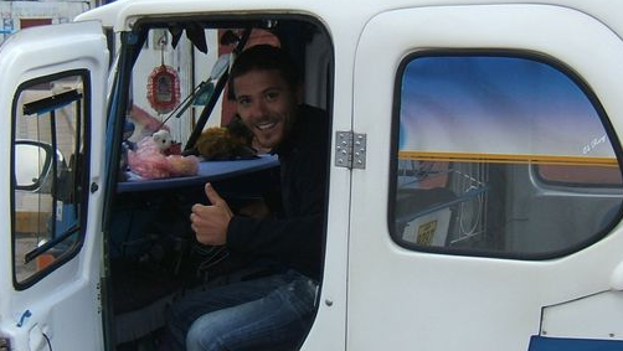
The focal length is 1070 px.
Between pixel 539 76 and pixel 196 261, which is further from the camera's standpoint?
pixel 196 261

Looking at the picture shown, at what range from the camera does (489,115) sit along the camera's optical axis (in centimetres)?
272

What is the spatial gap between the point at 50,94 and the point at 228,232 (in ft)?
2.16

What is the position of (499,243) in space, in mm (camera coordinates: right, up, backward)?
(479, -174, -2704)

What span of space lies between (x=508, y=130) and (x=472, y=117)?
99 millimetres

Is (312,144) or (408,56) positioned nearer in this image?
(408,56)

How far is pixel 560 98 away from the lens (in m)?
2.62

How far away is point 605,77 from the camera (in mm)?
2532

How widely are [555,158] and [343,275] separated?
63 cm

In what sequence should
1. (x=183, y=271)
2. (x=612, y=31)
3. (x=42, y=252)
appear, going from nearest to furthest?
1. (x=612, y=31)
2. (x=42, y=252)
3. (x=183, y=271)

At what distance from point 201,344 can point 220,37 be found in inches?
67.7

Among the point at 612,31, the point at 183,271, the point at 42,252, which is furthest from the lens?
the point at 183,271

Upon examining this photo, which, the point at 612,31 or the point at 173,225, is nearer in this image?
the point at 612,31

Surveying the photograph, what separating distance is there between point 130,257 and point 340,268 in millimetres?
1467

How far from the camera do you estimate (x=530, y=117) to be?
2.67 metres

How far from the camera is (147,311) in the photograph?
374 centimetres

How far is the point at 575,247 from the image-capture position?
259 cm

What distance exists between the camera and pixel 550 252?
2629 millimetres

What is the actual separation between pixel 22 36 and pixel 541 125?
4.66 feet

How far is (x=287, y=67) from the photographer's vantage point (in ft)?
12.3

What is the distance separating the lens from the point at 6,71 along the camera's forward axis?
287 cm

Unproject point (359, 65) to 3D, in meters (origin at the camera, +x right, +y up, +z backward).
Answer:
(0.13, 0.29, -2.79)

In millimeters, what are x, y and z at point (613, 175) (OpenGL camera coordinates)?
(733, 0, -2564)
